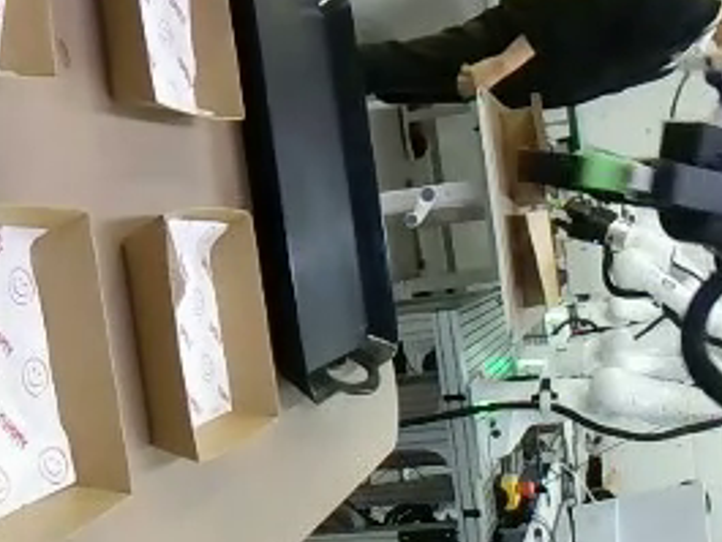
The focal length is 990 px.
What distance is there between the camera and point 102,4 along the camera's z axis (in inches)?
23.04

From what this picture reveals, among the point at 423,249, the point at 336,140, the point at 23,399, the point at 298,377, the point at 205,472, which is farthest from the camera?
the point at 423,249

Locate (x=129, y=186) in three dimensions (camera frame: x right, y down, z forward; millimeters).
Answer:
(-139, -53, 588)

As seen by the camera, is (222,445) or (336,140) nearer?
(222,445)

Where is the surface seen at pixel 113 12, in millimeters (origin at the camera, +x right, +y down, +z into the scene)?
(-150, -163, 585)

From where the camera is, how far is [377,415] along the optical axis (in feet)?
3.40

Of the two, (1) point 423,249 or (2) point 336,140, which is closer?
(2) point 336,140

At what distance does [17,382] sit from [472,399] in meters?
2.17

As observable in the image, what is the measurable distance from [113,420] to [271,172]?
325mm

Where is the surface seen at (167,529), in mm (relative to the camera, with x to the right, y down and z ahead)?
(-116, 153, 566)

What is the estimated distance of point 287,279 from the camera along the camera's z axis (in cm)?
75.0

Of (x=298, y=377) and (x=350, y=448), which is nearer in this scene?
(x=298, y=377)

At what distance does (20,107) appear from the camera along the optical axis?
48.7 cm

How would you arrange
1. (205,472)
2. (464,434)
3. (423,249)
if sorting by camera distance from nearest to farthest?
(205,472)
(464,434)
(423,249)

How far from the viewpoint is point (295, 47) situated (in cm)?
87.7

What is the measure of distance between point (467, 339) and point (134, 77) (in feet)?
7.27

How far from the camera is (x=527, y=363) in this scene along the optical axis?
9.619ft

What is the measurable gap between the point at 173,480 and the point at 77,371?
0.14 m

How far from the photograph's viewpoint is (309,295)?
83.2 cm

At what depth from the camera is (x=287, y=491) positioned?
764 mm

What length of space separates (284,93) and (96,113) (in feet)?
0.99

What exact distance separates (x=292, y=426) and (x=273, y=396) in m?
0.11

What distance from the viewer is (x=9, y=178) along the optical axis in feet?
1.54
